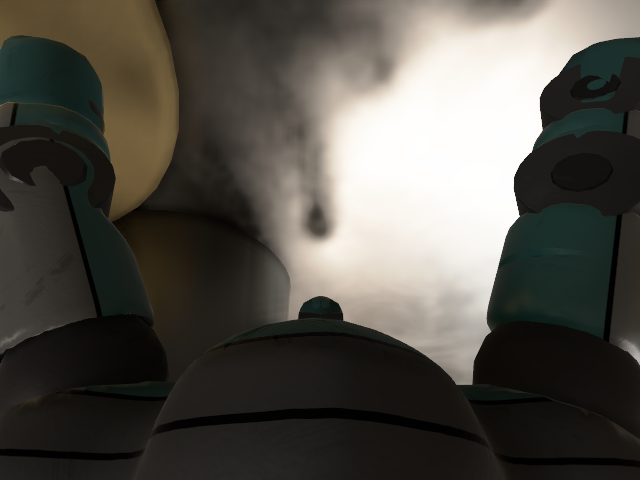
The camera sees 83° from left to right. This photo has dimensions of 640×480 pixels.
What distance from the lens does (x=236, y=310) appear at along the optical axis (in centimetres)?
16.0

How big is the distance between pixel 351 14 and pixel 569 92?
0.07 meters

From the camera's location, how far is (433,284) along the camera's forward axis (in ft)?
0.72

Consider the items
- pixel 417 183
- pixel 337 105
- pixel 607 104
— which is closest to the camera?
pixel 607 104

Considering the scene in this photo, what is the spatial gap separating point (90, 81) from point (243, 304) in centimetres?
10.4

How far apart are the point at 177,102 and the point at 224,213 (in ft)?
0.20

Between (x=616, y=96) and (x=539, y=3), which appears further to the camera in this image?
(x=539, y=3)

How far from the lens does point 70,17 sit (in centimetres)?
9.9

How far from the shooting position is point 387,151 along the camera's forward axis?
0.482 ft

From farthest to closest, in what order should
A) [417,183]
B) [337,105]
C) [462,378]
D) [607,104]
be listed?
[462,378], [417,183], [337,105], [607,104]

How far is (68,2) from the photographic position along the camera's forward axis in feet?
0.32

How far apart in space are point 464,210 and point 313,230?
0.241 feet

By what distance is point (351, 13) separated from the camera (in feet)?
0.36

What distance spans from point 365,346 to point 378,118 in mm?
118

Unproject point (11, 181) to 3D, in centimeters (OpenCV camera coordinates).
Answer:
(-5.3, -1.0, 6.2)

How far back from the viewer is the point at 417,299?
23.3 centimetres

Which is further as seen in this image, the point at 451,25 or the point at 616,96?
the point at 451,25

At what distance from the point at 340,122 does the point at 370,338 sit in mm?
115

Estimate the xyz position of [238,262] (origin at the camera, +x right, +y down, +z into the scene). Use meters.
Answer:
(-0.039, 0.011, 0.174)

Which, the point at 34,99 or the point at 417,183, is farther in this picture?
the point at 417,183

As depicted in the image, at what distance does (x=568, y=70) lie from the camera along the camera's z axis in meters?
0.09

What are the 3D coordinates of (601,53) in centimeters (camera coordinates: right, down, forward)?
(6.5, -4.3, 8.3)

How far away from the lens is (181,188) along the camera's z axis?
164mm
